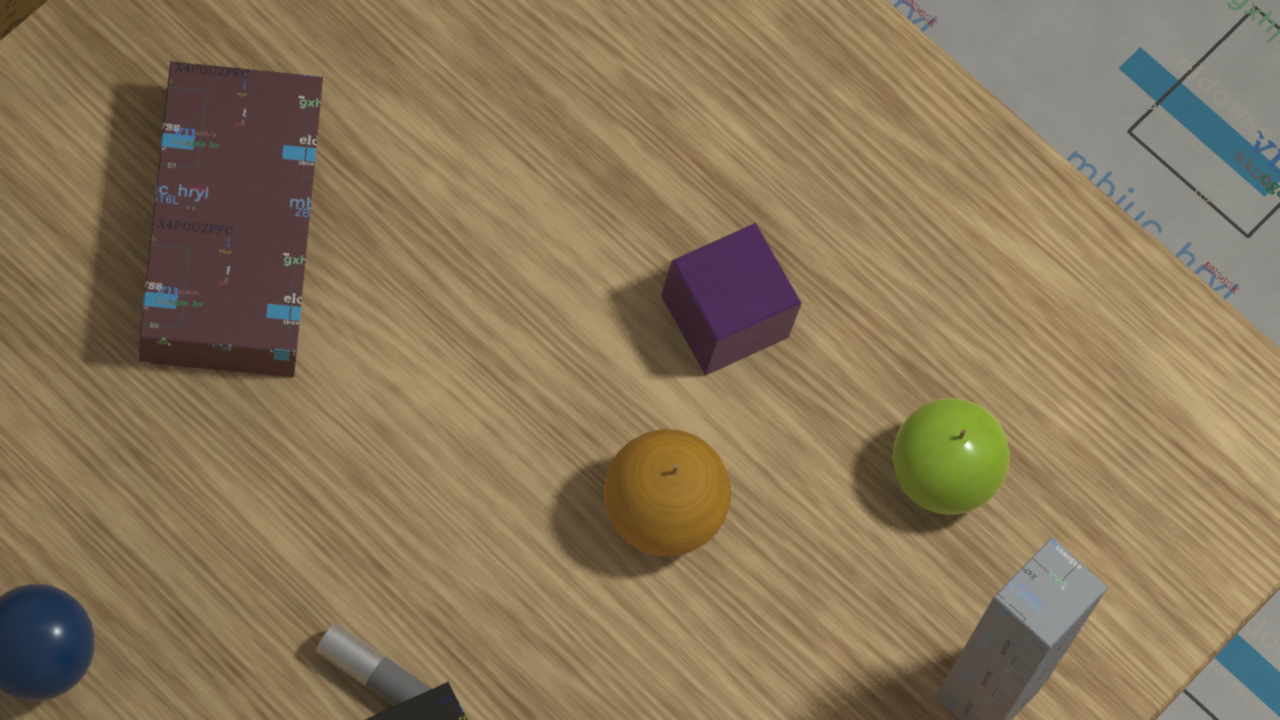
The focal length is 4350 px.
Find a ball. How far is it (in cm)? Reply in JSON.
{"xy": [43, 642], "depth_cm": 244.4}
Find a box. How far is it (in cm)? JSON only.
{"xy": [231, 220], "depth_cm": 257.8}
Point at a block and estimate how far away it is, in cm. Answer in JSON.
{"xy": [730, 298], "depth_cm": 257.7}
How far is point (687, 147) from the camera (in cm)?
267.5
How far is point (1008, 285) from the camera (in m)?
2.664
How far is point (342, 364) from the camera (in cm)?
259.6
